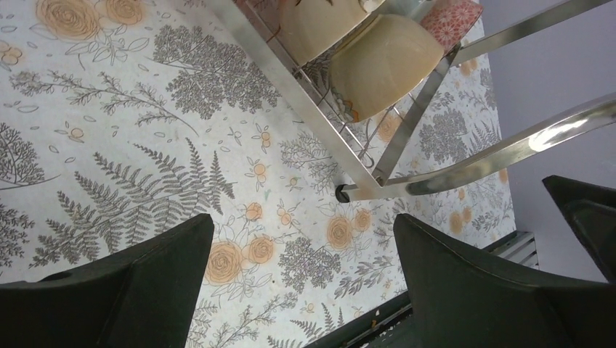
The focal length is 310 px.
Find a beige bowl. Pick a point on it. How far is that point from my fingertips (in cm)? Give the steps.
Where the fingertips would meet: pixel (304, 216), depth ≈ 14.9 cm
Beige bowl: pixel (386, 58), depth ≈ 27.1 cm
Forward = object depth − fingertip depth = 27.1 − 14.9 = 12.2 cm
Right of the fingertips ≈ 6.9 cm
Down from the fingertips ≈ -12.3 cm
Distance = √(forward² + right² + down²) = √(12.2² + 6.9² + (-12.3)²) = 18.6 cm
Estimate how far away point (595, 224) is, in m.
0.24
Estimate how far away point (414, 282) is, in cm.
12.2
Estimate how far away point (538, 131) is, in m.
0.21
